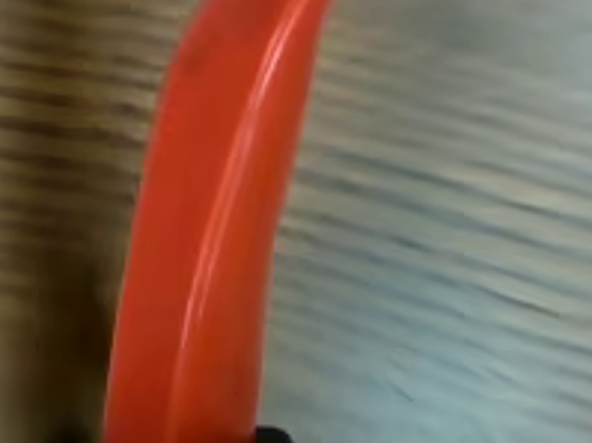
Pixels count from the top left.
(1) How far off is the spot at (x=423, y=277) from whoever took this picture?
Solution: Around 12 cm.
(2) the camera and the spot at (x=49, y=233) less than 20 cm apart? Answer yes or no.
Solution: Yes.
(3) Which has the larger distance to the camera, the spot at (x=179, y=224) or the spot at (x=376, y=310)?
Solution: The spot at (x=376, y=310).
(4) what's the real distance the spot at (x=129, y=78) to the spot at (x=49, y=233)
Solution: Around 2 cm.
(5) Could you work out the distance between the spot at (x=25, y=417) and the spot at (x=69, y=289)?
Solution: Around 2 cm.
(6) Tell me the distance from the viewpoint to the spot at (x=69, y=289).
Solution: Around 11 cm.
